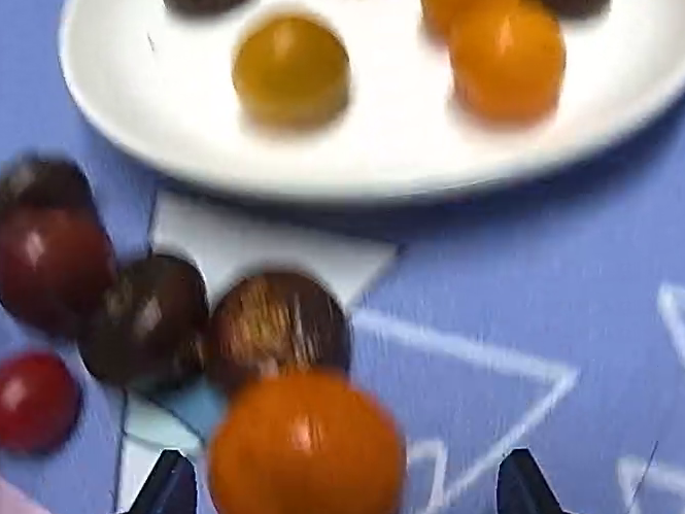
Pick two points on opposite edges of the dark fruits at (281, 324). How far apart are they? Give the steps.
True span ≈ 3.7 cm
Opposite edges: (204, 338), (345, 313)
Span in the image = √((345 − 204)² + (338 − 313)²) = 143 px
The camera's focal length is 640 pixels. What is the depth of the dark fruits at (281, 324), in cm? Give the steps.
Distance from the camera = focal length × true span ÷ span in the image = 640 × 3.7 ÷ 143 = 16.6 cm
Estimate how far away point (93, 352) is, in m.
0.162
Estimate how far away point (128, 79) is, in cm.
21.9
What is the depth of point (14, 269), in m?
0.167
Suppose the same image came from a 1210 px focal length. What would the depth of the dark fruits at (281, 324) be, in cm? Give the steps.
Distance from the camera = focal length × true span ÷ span in the image = 1210 × 3.7 ÷ 143 = 31.3 cm
